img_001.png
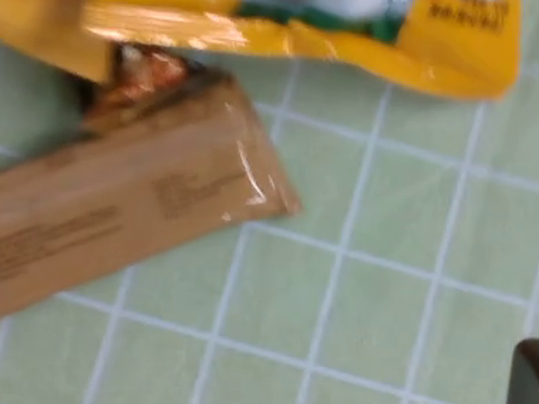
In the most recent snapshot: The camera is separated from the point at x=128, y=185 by 32.9 centimetres.
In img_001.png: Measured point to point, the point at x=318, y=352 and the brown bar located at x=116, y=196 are 10.1 centimetres apart.
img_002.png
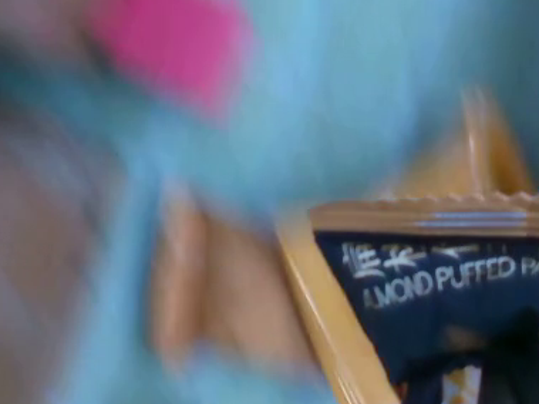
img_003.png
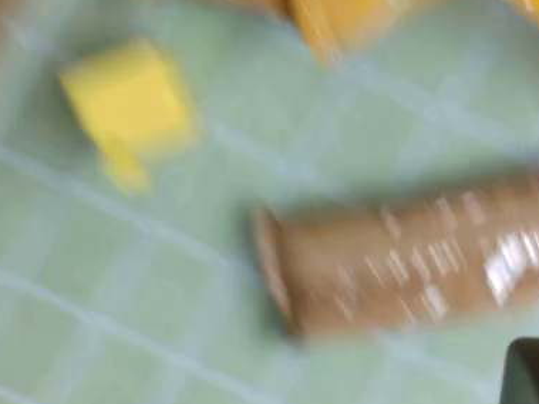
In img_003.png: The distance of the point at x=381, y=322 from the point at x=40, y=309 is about 13.6 centimetres.
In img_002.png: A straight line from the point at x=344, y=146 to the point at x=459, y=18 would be 7.0 centimetres long.
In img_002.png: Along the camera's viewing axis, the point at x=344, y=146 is 37.0 centimetres out.
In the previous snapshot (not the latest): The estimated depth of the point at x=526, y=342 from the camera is 11.0 centimetres.
